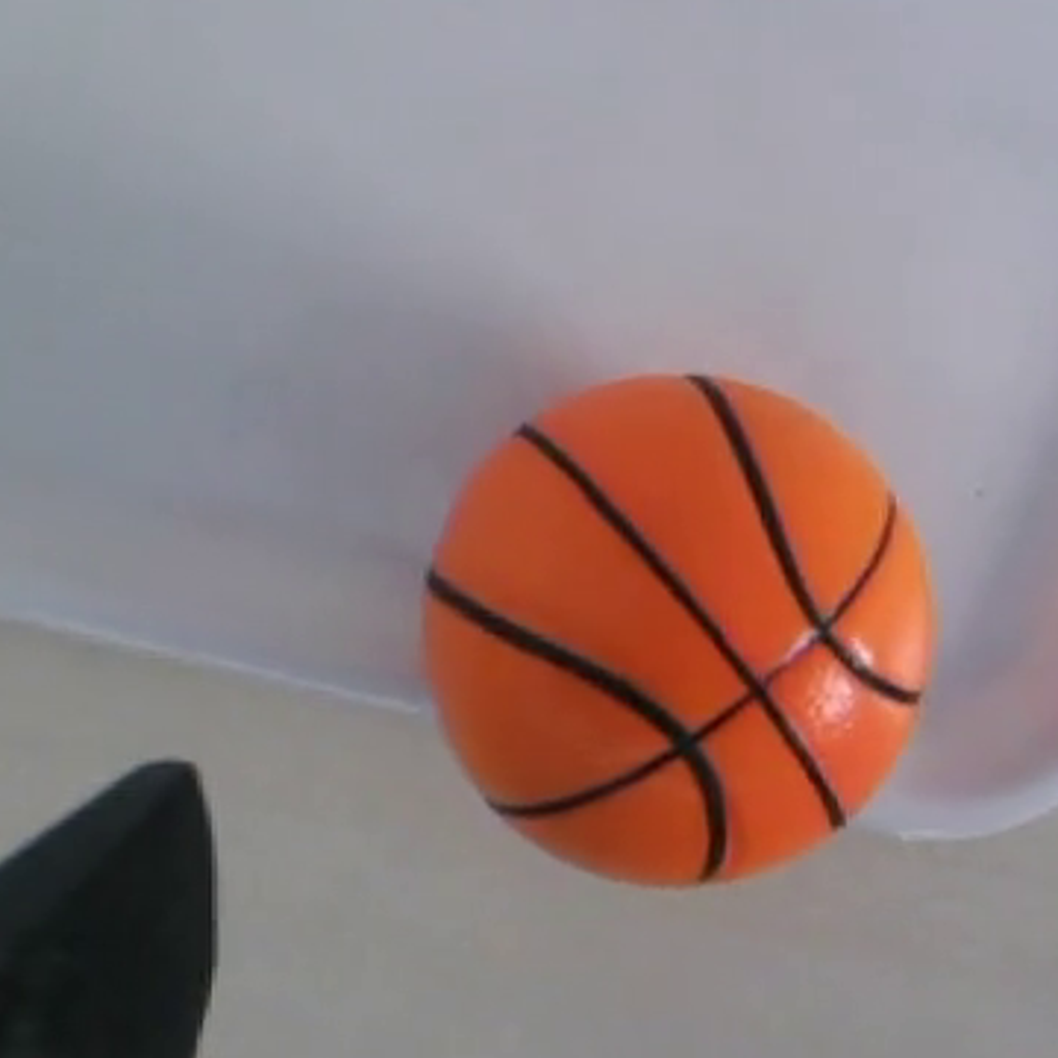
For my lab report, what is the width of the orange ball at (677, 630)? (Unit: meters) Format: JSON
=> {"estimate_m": 0.056}
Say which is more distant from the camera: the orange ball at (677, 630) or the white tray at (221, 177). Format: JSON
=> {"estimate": "white tray"}
